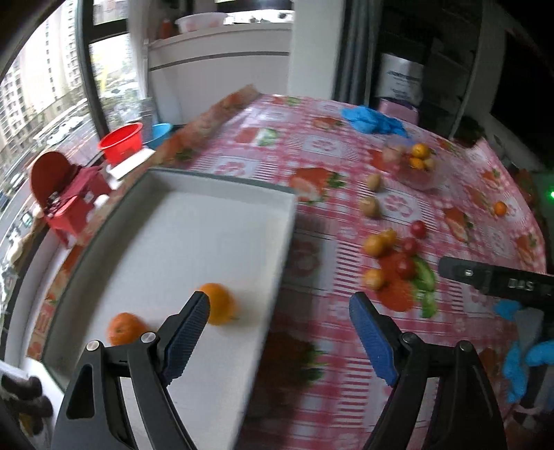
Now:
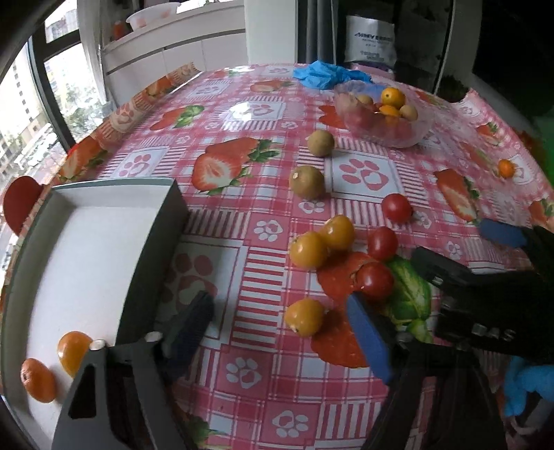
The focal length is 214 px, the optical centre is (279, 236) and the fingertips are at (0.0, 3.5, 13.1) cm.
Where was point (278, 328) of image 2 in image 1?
[358, 285]
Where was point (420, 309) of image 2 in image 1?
[429, 286]
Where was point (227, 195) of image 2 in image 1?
[318, 207]
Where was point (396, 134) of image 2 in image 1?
[419, 180]
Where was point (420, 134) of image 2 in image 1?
[436, 180]
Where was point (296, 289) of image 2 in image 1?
[367, 265]
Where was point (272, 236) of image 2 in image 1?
[350, 236]
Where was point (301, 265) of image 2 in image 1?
[370, 253]
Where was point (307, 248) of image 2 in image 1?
[376, 243]
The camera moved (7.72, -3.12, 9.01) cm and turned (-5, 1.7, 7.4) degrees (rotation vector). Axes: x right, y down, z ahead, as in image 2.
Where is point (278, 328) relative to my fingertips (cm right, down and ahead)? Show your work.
In image 1: (358, 285)
Lens distortion: too large to triangulate
Depth by eye ≈ 11.4 cm
Right of the camera ≈ 0.0 cm
Down from the camera ≈ 5.2 cm
Offset = (right, down, depth) − fingertips = (0.0, 5.2, 11.4) − (0.0, 3.5, 13.1) = (0.0, 1.7, -1.7) cm
Between the fingers? maybe
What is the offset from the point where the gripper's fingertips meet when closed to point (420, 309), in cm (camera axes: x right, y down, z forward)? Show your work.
In image 1: (429, 286)
Lens distortion: too large to triangulate
Depth by eye ≈ 11.4 cm
Right of the camera ≈ 9.4 cm
Down from the camera ≈ 4.8 cm
Offset = (right, down, depth) − fingertips = (9.4, 4.8, 11.4) − (0.0, 3.5, 13.1) = (9.4, 1.3, -1.7) cm
Between the fingers? no
